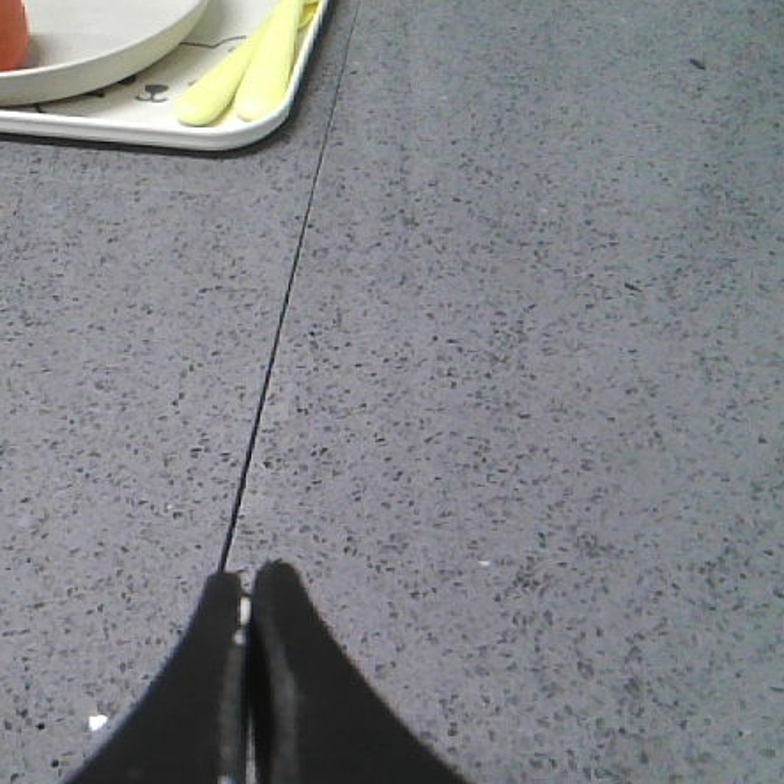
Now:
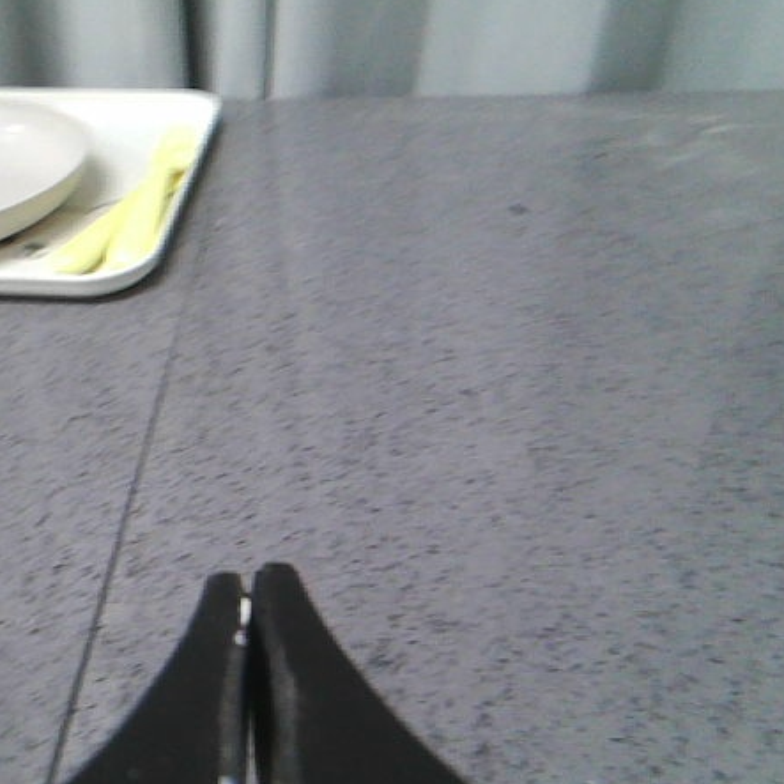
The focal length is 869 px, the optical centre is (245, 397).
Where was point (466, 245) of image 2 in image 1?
[635, 106]
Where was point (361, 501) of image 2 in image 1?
[510, 405]
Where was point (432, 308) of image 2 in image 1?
[594, 183]
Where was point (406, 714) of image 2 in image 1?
[553, 636]
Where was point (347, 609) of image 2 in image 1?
[492, 522]
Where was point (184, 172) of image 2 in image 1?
[317, 4]
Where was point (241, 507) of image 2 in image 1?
[380, 401]
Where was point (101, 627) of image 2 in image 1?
[241, 517]
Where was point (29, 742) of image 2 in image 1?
[176, 626]
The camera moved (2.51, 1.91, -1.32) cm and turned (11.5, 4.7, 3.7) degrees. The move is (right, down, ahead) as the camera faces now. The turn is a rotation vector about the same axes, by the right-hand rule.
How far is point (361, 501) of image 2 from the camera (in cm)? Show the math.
Same point in image 1: (510, 405)
Lens distortion: small
With the camera's turn undone = (510, 405) rotated by (-11.5, -4.7, -3.7) degrees = (444, 565)
Parallax in x = 444 − 361 = 83 px
Pixels from centre = 444 − 245 = 199 px
Depth = (focal length × move right − pixels from centre × move ahead) / parallax = (869 × 2.51 − 199 × (-1.32)) / 83 = (2181.19 − (-262.68)) / 83 = 2443.87 / 83 = 29.4 cm
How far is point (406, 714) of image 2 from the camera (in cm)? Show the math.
Same point in image 1: (553, 636)
Lens distortion: small
With the camera's turn undone = (553, 636) rotated by (-11.5, -4.7, -3.7) degrees = (516, 808)
Parallax in x = 516 − 406 = 110 px
Pixels from centre = 516 − 245 = 271 px
Depth = (focal length × move right − pixels from centre × move ahead) / parallax = (869 × 2.51 − 271 × (-1.32)) / 110 = (2181.19 − (-357.72)) / 110 = 2538.91 / 110 = 23.1 cm
